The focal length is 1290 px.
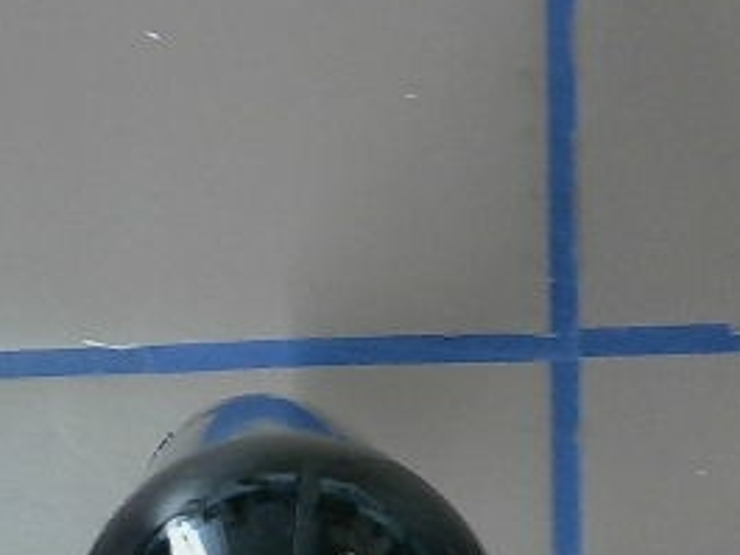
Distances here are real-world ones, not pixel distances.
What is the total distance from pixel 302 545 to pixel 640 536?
28.5cm

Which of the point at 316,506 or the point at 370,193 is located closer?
the point at 316,506

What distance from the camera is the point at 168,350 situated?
0.449 metres

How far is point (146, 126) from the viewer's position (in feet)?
1.476

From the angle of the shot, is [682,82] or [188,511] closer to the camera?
[188,511]

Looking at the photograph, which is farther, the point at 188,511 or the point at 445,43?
the point at 445,43

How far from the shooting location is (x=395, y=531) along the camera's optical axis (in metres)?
0.197

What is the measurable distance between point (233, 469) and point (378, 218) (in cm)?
25.6

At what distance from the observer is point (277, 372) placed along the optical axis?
450mm

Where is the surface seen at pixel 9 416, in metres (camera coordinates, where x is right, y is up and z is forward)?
(-0.128, -0.050, 0.448)

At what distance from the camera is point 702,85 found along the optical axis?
0.453 m

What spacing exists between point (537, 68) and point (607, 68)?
0.076 ft

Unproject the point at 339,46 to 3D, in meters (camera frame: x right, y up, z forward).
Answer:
(-0.011, 0.080, 0.451)

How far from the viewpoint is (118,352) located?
1.473 feet

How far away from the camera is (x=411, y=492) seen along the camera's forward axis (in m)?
0.205

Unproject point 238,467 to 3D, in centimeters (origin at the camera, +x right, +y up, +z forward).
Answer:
(-2.1, -3.0, 20.2)

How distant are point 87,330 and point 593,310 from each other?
0.574ft

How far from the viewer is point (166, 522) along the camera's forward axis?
0.196m

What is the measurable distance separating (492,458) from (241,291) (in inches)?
4.10

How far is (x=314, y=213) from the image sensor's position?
1.478ft

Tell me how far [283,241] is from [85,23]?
0.104m
